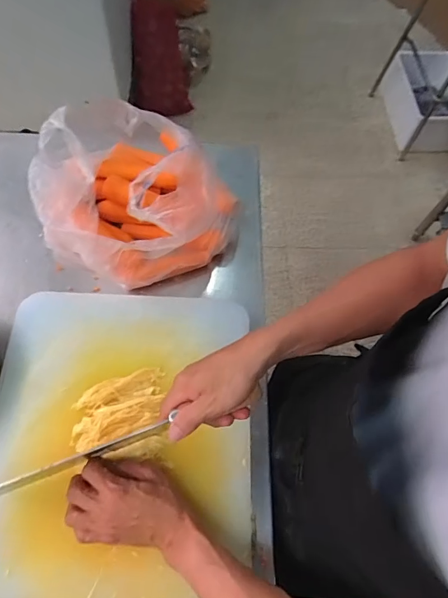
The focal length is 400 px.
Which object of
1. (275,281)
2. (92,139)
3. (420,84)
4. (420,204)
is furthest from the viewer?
(420,84)

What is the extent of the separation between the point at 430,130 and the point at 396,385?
195.8cm

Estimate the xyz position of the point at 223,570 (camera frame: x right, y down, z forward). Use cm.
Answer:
(0.0, 27.7, 40.5)

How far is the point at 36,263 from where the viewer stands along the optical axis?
657 millimetres

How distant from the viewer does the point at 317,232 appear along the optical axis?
1.823 metres

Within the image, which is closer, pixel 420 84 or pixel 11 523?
pixel 11 523

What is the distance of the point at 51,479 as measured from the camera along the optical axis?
0.475m

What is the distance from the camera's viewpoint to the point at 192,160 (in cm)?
62.3

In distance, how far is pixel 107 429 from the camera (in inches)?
20.12

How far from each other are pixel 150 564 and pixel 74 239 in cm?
41.1

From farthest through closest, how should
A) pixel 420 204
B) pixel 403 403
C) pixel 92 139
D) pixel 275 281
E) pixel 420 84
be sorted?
pixel 420 84
pixel 420 204
pixel 275 281
pixel 92 139
pixel 403 403

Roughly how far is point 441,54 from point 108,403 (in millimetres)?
2399

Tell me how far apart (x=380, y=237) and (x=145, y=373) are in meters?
1.539

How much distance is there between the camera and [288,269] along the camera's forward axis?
171.8cm

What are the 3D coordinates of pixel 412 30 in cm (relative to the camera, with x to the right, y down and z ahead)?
(84.2, -119.9, 183.5)

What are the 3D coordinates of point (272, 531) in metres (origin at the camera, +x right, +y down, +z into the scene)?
(0.062, 0.297, 0.510)

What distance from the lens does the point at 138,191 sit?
0.620m

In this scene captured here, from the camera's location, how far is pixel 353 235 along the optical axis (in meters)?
1.821

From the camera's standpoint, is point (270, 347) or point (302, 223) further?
point (302, 223)

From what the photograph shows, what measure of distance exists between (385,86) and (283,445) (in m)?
2.147

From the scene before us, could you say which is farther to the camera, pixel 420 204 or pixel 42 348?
pixel 420 204

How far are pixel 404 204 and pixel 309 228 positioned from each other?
0.475 m

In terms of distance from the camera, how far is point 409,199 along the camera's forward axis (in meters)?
1.904
